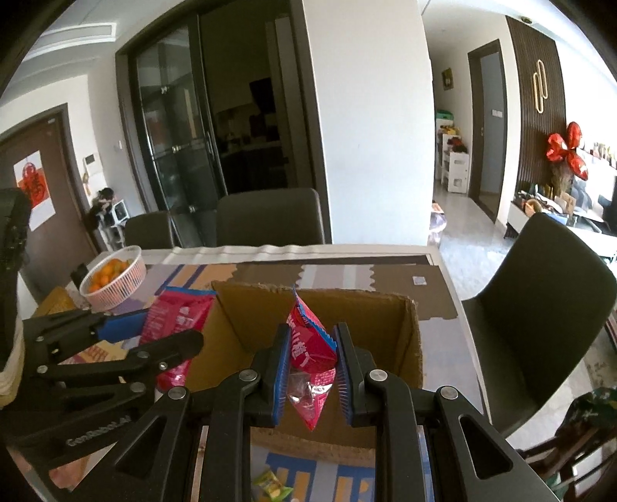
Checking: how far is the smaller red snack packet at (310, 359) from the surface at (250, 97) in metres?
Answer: about 3.74 m
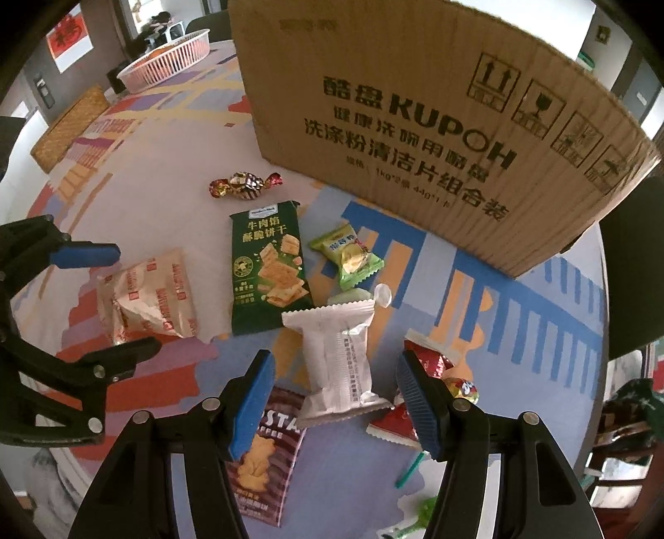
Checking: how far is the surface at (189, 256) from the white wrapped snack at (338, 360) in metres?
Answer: about 0.13 m
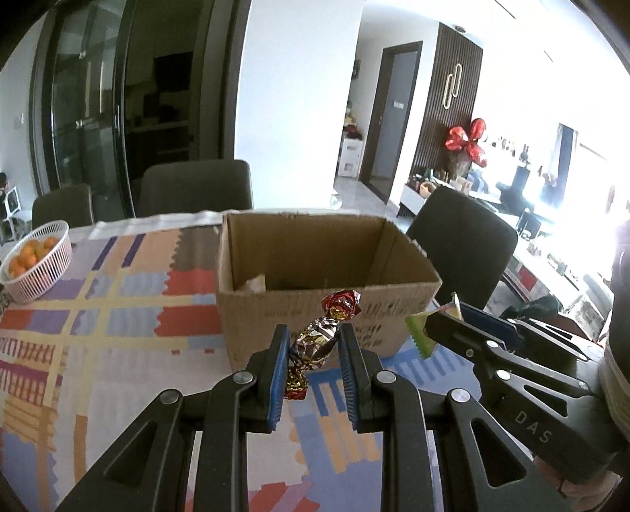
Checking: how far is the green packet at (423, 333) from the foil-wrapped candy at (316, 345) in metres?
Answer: about 0.08 m
